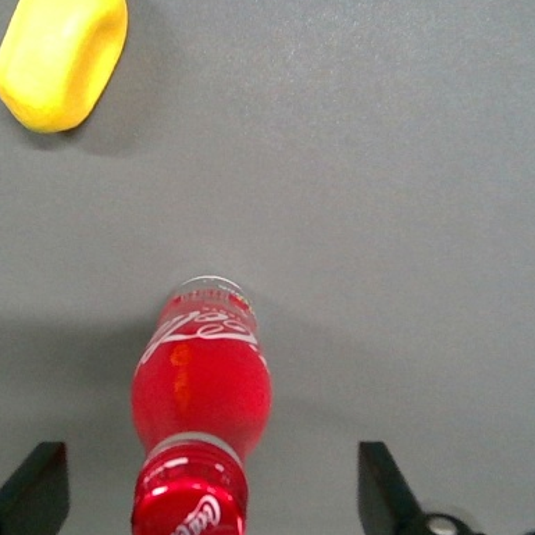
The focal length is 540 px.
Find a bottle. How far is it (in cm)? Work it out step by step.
Position in the image: (200, 388)
Edge pixels: (135, 426), (264, 427)
Apparent size = √((264 − 135)² + (427 − 426)²) = 129 px
Physical size ≈ 4.0 cm
Depth = focal length × physical size ÷ apparent size = 540 × 4.0 ÷ 129 = 16.7 cm
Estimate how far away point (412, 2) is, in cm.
27.6
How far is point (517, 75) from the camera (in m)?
0.286
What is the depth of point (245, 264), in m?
0.294
